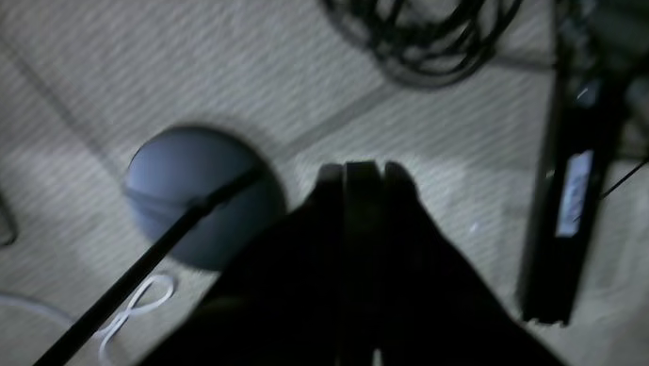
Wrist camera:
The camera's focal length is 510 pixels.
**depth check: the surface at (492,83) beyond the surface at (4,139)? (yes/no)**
No.

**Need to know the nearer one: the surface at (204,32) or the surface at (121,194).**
The surface at (204,32).

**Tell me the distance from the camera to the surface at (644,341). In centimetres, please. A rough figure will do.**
~73 cm.

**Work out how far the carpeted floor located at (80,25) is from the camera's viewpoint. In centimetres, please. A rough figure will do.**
~70 cm.

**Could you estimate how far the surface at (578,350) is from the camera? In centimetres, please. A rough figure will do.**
~76 cm.

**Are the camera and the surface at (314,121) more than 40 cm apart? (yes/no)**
Yes.

